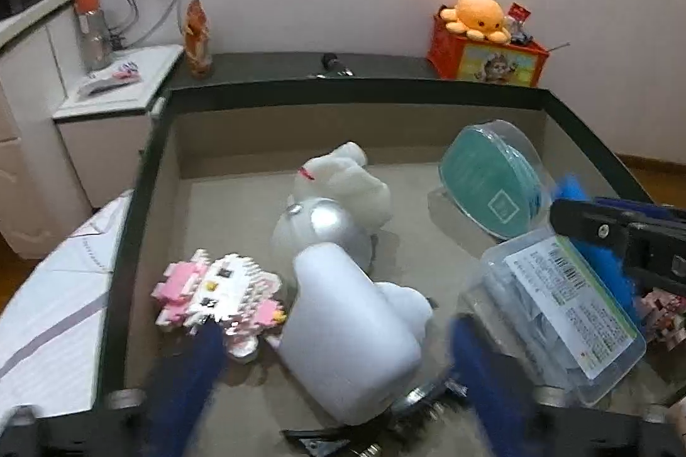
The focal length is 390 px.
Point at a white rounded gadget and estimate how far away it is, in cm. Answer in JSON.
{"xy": [349, 347], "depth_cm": 11.9}
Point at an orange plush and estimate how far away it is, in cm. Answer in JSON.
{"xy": [478, 16], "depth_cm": 91.8}
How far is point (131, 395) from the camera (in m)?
0.07
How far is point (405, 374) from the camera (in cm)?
11.8
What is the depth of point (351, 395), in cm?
11.9
